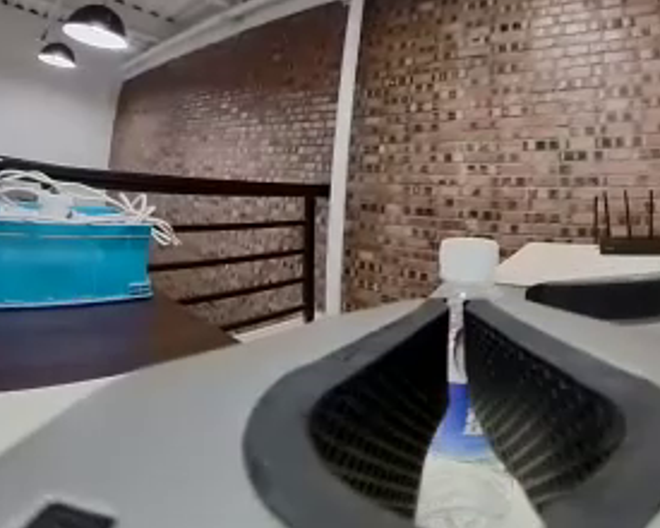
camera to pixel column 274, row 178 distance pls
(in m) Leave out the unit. 2.639
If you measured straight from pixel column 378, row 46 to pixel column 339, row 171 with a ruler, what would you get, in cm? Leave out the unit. 82.8
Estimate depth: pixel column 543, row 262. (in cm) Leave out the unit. 104.4
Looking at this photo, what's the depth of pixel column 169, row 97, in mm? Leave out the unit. 3748
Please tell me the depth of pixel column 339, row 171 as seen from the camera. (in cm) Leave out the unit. 208.3
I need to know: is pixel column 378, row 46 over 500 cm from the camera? No
